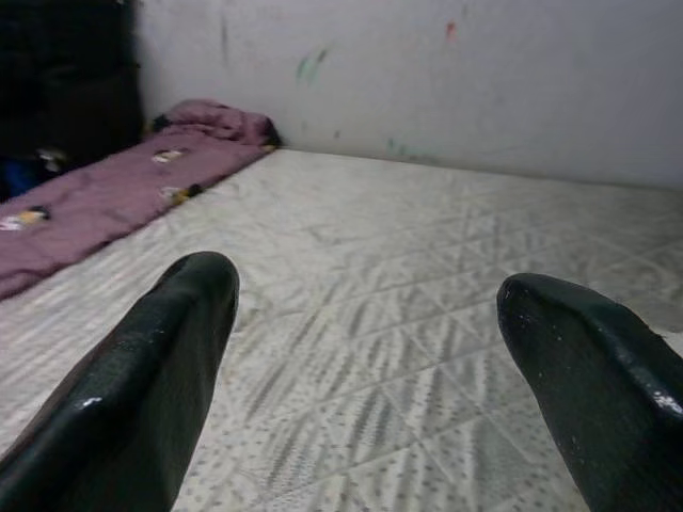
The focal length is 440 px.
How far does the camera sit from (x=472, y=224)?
3.304 feet

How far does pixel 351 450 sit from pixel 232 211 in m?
0.71

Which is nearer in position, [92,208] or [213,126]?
[92,208]

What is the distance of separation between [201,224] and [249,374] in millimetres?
510

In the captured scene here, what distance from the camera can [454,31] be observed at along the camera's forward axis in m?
1.18

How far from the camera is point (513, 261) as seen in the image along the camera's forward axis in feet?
2.86

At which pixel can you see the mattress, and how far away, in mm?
(374, 299), 761 mm

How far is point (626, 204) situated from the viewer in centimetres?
109.5

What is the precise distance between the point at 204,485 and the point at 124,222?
2.317ft

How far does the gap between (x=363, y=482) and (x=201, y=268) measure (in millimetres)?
462

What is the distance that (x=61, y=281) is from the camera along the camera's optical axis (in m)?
0.82

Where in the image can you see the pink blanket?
(96, 192)

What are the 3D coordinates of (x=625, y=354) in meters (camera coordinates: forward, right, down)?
(0.064, 0.042, 0.015)

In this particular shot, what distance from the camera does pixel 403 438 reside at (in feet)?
1.72

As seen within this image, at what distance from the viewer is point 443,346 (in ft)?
2.17

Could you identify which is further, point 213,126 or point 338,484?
point 213,126

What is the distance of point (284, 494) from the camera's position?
46.5 centimetres

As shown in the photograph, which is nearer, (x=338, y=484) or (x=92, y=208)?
(x=338, y=484)

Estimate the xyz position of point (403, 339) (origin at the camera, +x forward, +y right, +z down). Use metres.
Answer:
(0.673, 0.095, 0.131)
